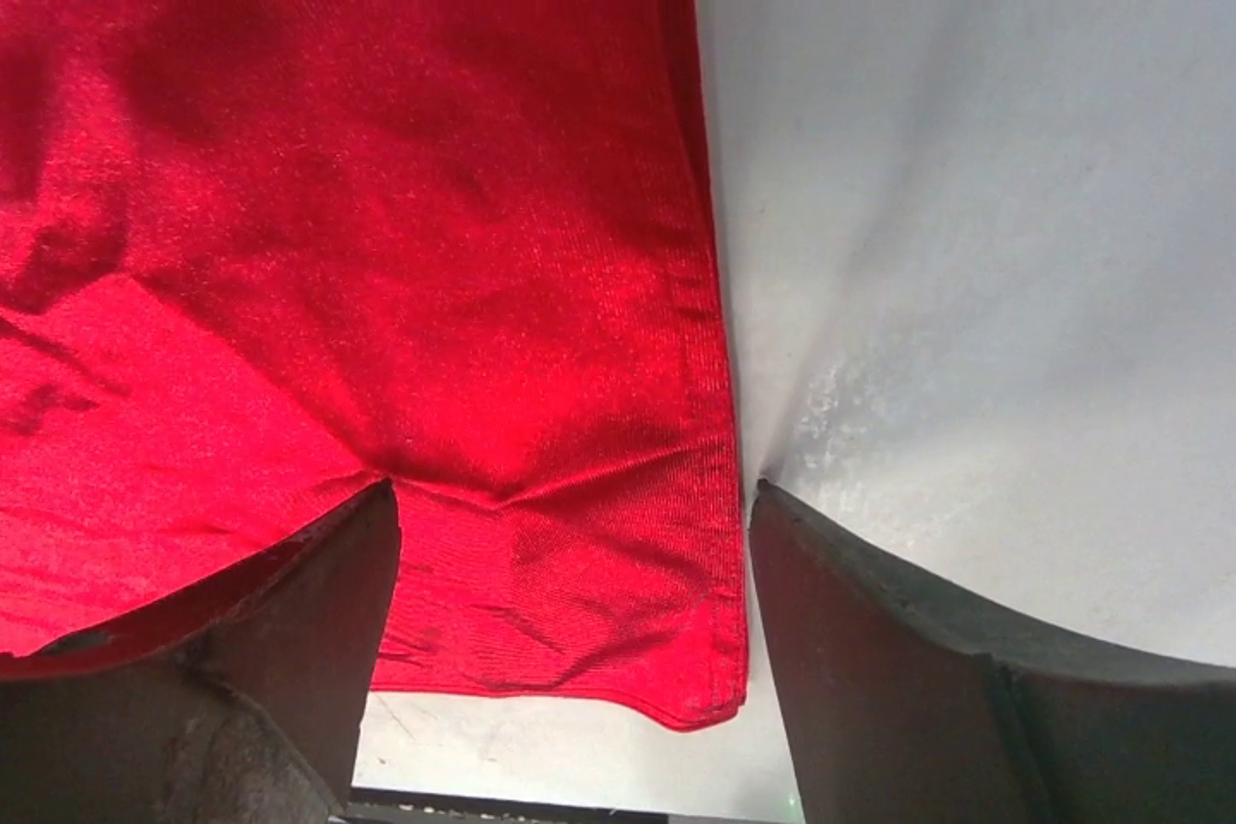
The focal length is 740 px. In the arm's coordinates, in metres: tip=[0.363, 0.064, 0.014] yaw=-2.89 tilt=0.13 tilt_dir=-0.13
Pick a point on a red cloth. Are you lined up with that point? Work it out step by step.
Red cloth: pixel (278, 249)
Going straight down, the gripper lands at: (575, 485)
Error right in the image ≈ -0.044 m
Error up in the image ≈ 0.057 m
Image right, in the arm's axes = (cos(yaw), sin(yaw)) = (cos(-2.89), sin(-2.89)) = (-0.969, -0.249)
Image up, in the arm's axes = (-sin(yaw), cos(yaw)) = (0.249, -0.969)
Move = error right × image right + error up × image up = -0.044 × (-0.969, -0.249) + 0.057 × (0.249, -0.969) = (0.057, -0.044) m
Target = tip + move = (0.363, 0.064) + (0.057, -0.044) = (0.420, 0.020) m
Length of the move = √(0.057² + (-0.044)²) = 0.072 m
Lined up (within 0.02 m)? 0.072 ≥ 0.02, so no
